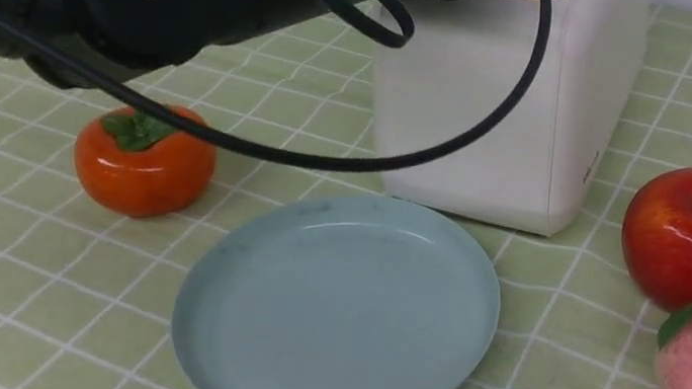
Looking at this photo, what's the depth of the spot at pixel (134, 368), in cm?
about 54.1 centimetres
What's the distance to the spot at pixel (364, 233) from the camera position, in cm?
about 60.3 centimetres
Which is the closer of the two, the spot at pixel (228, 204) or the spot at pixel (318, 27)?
the spot at pixel (228, 204)
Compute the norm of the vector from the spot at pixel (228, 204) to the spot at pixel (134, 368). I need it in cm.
about 14.8 centimetres
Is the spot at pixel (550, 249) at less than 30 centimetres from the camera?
no
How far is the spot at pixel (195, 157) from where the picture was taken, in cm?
about 62.2 centimetres
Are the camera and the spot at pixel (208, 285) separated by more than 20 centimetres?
yes
